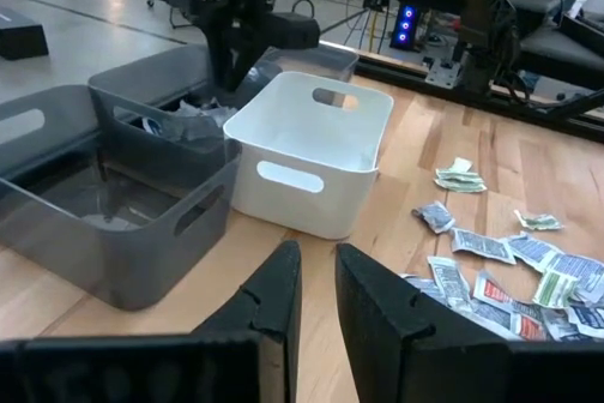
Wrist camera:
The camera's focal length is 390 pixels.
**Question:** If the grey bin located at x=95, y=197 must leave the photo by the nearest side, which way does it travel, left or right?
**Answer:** left

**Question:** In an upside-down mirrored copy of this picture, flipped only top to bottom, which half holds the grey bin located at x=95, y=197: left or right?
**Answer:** left

